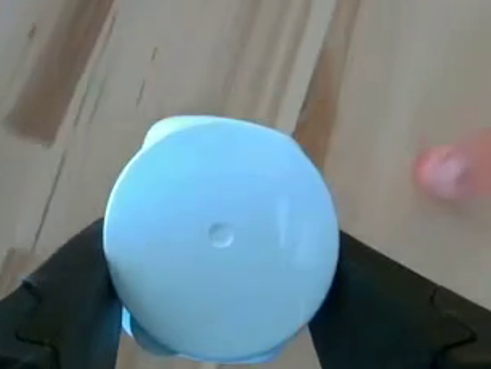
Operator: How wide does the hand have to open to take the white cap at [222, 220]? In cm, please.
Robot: Maybe 3.8 centimetres.
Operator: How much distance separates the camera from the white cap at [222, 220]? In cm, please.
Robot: That's 8.3 centimetres.
